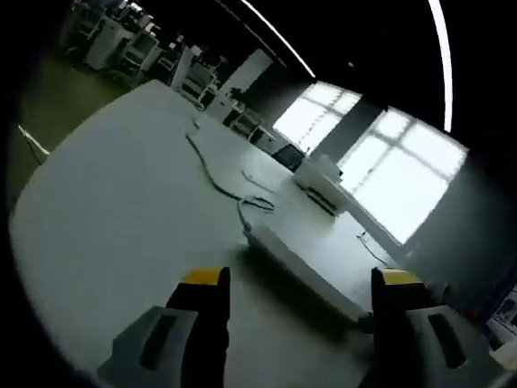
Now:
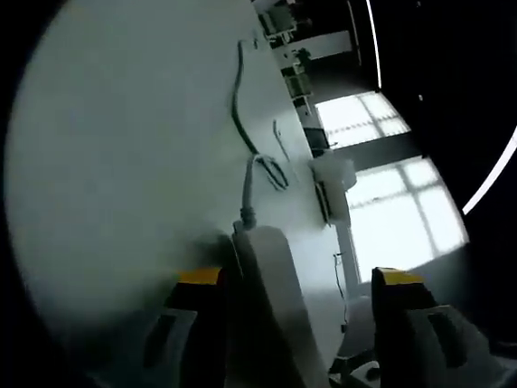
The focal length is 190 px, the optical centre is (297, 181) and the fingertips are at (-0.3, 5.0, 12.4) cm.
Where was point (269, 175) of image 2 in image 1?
[257, 207]
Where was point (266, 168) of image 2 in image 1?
[252, 204]
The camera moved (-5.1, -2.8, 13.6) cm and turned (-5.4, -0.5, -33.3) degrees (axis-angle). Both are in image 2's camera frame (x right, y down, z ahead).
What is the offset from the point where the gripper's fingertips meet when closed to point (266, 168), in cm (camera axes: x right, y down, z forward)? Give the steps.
Match in image 1: (252, 204)
Lens distortion: too large to triangulate
Depth by eye: about 32.2 cm
Right of the camera: about -5.4 cm
Down from the camera: about -2.1 cm
Offset = (right, down, depth) - fingertips = (-5.4, -2.1, 32.2) - (-0.3, 5.0, 12.4) = (-5.1, -7.1, 19.8) cm
Between the fingers? no
